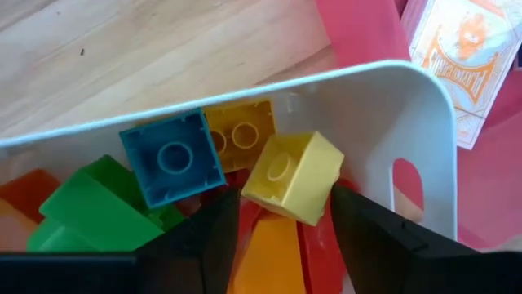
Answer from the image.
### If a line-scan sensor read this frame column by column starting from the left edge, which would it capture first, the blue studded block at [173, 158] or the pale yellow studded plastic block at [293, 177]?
the blue studded block

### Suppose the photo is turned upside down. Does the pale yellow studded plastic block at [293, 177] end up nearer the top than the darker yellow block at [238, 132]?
yes

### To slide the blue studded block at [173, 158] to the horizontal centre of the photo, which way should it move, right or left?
right

